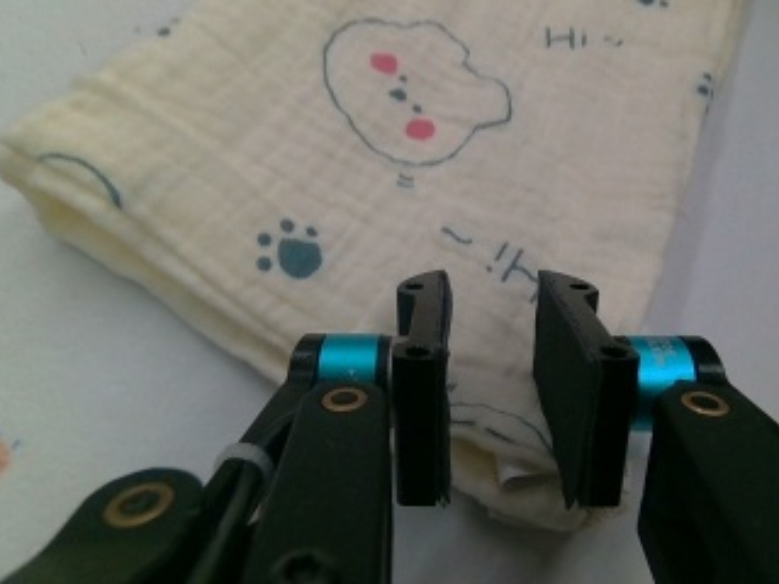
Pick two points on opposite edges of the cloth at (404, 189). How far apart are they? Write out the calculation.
True size ≈ 14.5 cm
Edge pixels: (76, 85), (658, 270)
Size in pixels = √((658 - 76)² + (270 - 85)²) = 611 px
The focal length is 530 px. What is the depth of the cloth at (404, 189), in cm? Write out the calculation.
Distance = focal length · true size / size in pixels = 530 · 14.5 / 611 = 12.6 cm
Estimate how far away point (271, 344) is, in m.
0.112
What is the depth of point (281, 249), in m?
0.118
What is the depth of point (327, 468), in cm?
5.6
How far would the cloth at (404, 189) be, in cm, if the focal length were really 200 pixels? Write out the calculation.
Distance = focal length · true size / size in pixels = 200 · 14.5 / 611 = 4.7 cm
